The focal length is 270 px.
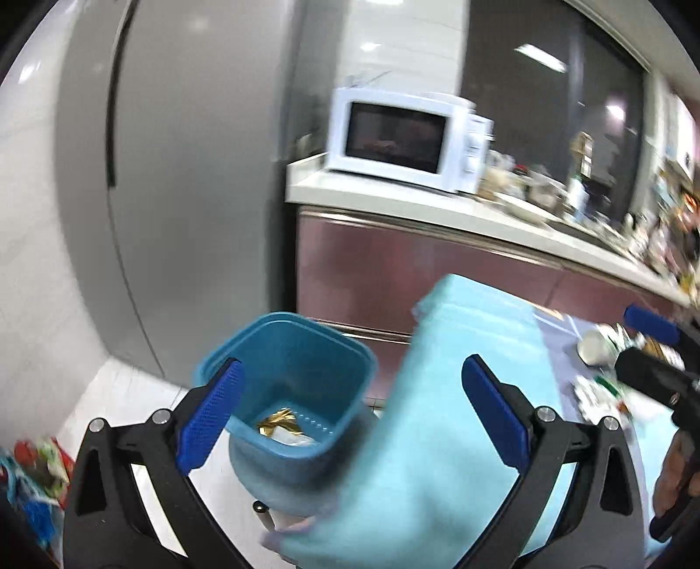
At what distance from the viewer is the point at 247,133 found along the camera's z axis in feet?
1.395

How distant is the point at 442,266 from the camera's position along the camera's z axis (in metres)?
0.622

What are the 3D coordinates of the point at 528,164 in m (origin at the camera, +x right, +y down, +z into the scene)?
(0.885, -0.591, 1.043)

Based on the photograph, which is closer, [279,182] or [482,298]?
[482,298]

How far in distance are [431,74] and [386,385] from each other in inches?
47.64

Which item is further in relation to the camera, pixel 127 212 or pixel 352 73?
pixel 352 73

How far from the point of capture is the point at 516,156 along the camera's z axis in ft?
3.390

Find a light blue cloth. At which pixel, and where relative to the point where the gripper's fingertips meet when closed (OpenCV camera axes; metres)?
(438, 416), offset (0.080, 0.089, 0.089)

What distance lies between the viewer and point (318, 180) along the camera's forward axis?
0.619m

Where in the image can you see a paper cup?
(596, 346)

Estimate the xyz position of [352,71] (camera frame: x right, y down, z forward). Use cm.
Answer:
(0.1, -85.3, 84.0)

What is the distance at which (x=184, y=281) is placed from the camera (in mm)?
607

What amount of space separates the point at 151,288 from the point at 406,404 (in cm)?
76.1

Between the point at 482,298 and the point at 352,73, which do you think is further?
the point at 352,73

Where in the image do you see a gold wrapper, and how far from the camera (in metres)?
(282, 421), 0.424 metres

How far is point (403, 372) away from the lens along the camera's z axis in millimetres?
278

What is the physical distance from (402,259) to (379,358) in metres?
0.339

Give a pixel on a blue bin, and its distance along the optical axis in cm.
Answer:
(285, 394), 46.1 cm

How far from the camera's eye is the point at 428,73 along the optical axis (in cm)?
81.5

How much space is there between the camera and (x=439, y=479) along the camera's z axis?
16.3 centimetres

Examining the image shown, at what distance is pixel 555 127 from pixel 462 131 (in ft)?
3.058
